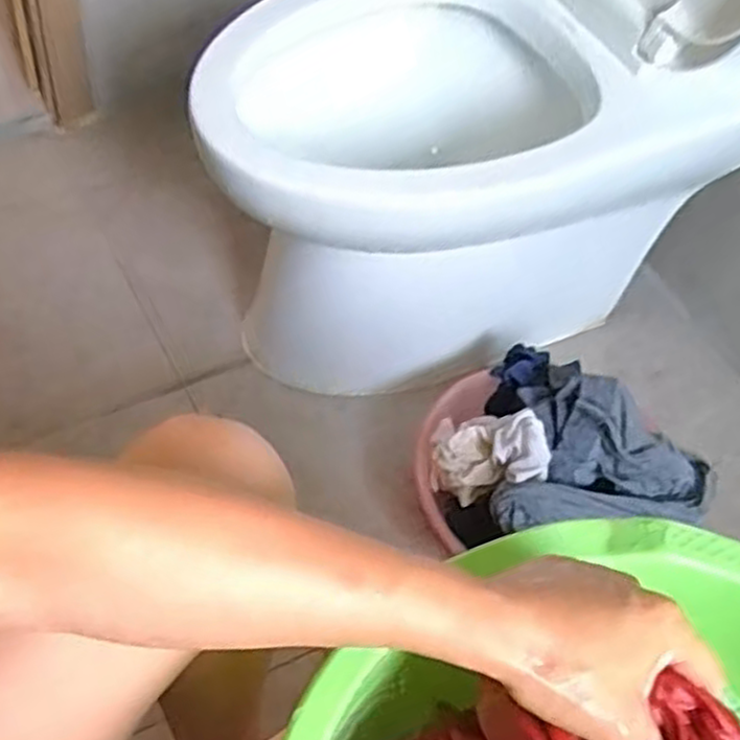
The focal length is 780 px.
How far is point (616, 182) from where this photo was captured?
898 millimetres

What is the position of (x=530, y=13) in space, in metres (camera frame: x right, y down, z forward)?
(0.157, -0.373, 0.980)

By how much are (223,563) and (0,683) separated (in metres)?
0.200

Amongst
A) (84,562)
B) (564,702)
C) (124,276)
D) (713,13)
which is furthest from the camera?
(124,276)

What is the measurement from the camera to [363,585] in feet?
0.981

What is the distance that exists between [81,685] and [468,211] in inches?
22.57

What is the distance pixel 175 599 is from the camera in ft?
0.918

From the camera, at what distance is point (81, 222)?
3.794ft

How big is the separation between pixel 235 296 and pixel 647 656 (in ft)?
3.001

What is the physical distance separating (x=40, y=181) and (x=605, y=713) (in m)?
1.105

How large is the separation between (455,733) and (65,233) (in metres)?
0.963

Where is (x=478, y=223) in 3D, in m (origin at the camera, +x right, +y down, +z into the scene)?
(0.094, -0.133, 0.833)

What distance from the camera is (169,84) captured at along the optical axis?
135.8 centimetres

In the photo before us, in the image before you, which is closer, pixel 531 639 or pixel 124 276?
pixel 531 639

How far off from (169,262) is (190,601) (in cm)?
95.2

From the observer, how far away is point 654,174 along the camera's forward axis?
0.922 m

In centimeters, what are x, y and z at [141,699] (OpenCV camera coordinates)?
(-13.2, 19.0, 40.9)

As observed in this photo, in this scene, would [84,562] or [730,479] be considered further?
[730,479]

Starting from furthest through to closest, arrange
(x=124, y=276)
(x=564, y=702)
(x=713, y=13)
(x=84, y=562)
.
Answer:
(x=124, y=276)
(x=713, y=13)
(x=564, y=702)
(x=84, y=562)

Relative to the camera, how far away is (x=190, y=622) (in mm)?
291

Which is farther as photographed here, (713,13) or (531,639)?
(713,13)

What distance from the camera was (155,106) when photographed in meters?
1.306

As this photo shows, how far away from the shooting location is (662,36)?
35.01 inches
